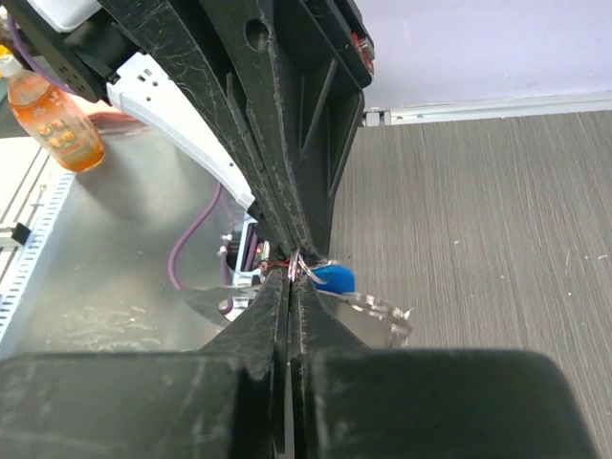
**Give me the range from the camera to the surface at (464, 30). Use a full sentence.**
The distance between the lens and the surface at (464, 30) is 62.0 cm.

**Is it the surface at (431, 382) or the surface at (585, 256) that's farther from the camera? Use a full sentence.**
Of the surface at (431, 382) and the surface at (585, 256), the one with the larger depth is the surface at (585, 256).

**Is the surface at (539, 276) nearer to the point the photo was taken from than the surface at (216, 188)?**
yes

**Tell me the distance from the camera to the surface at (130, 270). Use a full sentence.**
From the viewpoint of this photo, the surface at (130, 270) is 60.5 cm away.

